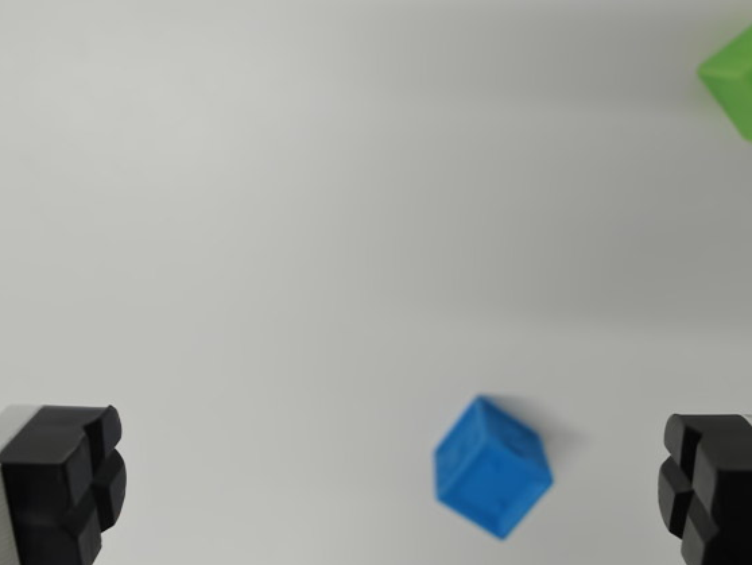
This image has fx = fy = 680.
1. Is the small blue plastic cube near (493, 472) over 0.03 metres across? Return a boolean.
True
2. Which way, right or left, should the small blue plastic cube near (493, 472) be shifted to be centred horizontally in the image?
Left.
